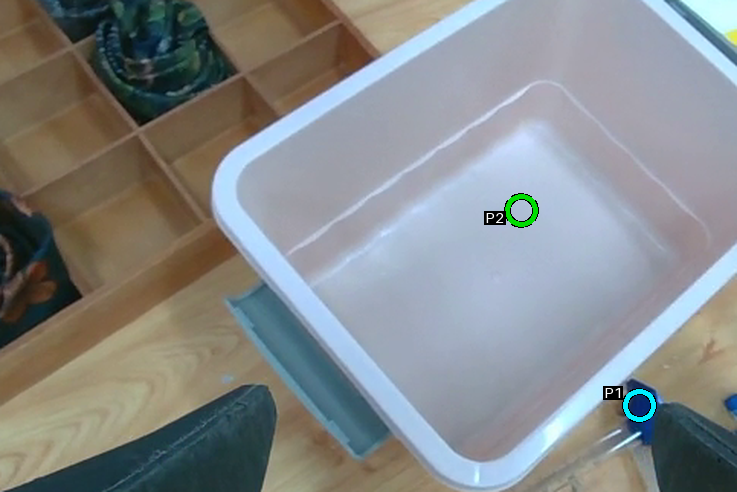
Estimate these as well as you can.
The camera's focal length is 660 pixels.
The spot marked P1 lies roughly 12.0 inches from the fingertips.
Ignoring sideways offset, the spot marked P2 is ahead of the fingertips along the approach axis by 12.1 inches.
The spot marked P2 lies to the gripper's right.
